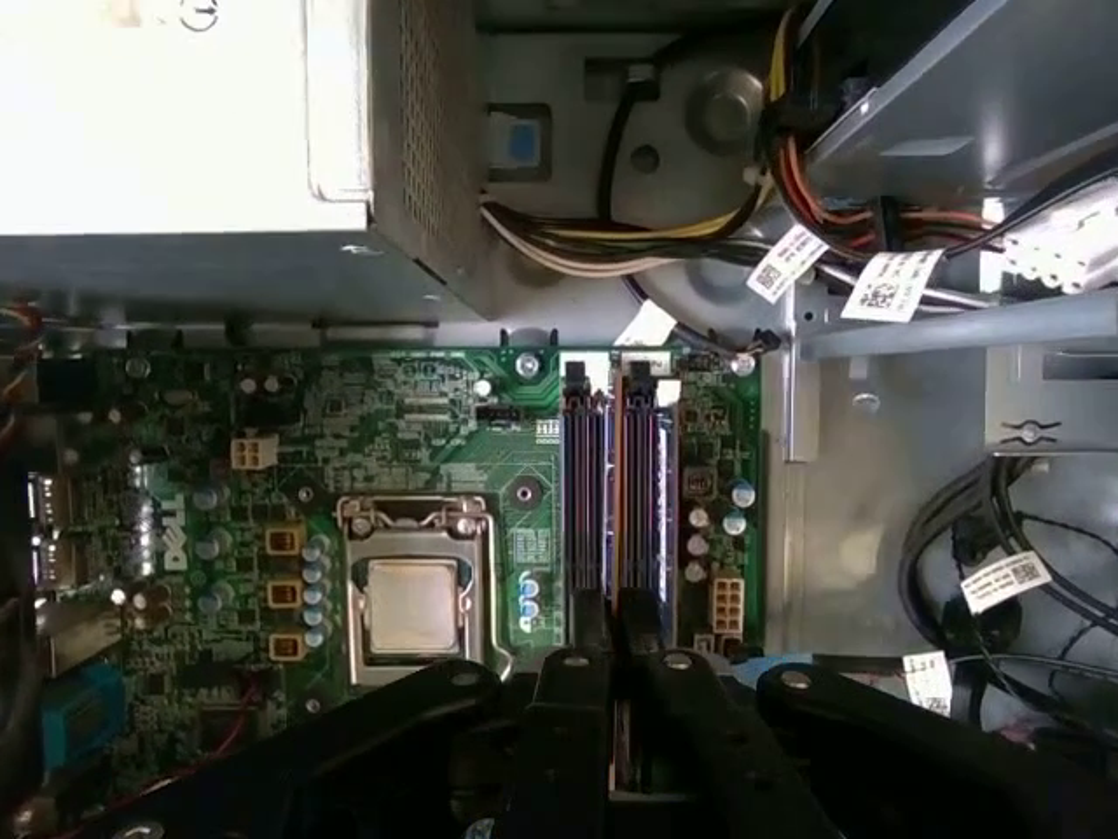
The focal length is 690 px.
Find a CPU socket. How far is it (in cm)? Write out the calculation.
Pixel: (421, 551)
Opposite edges: (348, 592), (489, 580)
Apparent size = √((489 − 348)² + (592 − 580)²) = 142 px
True size ≈ 4.8 cm
Distance = focal length × true size / apparent size = 690 × 4.8 / 142 = 23.3 cm
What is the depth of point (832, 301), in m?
0.236
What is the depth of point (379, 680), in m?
0.237
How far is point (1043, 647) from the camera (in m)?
0.249
